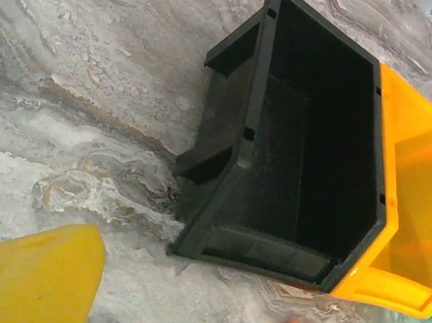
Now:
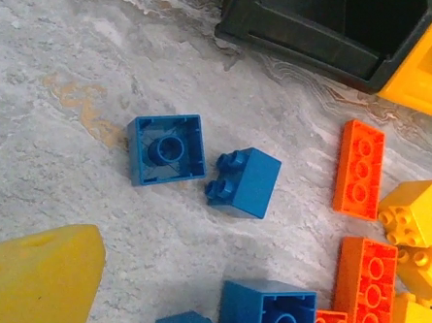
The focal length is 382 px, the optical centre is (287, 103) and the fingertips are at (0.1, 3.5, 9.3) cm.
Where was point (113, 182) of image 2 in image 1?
out of view
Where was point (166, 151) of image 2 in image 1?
out of view
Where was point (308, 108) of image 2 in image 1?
[252, 308]
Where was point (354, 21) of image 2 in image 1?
[311, 211]
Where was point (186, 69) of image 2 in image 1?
[138, 278]
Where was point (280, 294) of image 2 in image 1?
out of view
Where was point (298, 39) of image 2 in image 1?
[251, 252]
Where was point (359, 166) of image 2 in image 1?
out of view
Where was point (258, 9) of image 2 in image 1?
[214, 231]
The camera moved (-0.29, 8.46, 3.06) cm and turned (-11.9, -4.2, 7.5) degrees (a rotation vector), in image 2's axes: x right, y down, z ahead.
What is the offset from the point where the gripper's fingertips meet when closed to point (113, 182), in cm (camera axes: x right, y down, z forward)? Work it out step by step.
Same point in image 1: out of view, so can't triangulate
Depth ~ 18.4 cm
Right of the camera = (x - centre x) * depth / focal length = (113 - 287) * 18.4 / 382 = -8.4 cm
Down from the camera = (y - centre y) * depth / focal length = (182 - 103) * 18.4 / 382 = 3.8 cm
From the fingertips = (right, down, depth) - fingertips = (-8.4, 3.8, 18.4) - (0.1, 3.5, 9.3) = (-8.5, 0.3, 9.1) cm
Between the fingers? no
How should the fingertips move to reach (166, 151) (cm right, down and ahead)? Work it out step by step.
Same point in image 1: out of view, so can't triangulate
Depth ~ 18.6 cm
Right of the camera = (x - centre x) * depth / focal length = (166 - 287) * 18.6 / 382 = -5.9 cm
Down from the camera = (y - centre y) * depth / focal length = (151 - 103) * 18.6 / 382 = 2.3 cm
From the fingertips = (right, down, depth) - fingertips = (-5.9, 2.3, 18.6) - (0.1, 3.5, 9.3) = (-6.0, -1.2, 9.3) cm
Between the fingers? no
